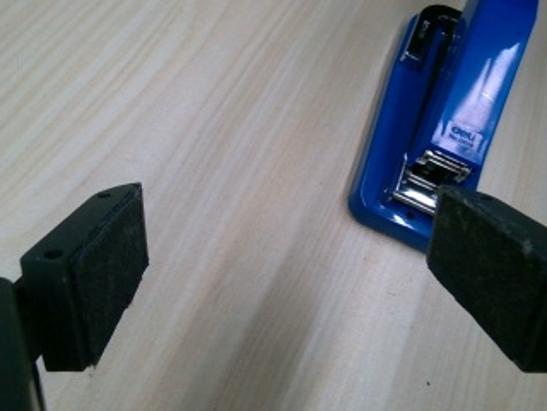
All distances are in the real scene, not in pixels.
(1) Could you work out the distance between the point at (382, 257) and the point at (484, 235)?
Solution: ~7.6 cm.
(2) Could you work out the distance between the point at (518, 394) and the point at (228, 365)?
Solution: ~11.3 cm.
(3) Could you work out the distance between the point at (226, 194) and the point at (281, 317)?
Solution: ~5.5 cm.
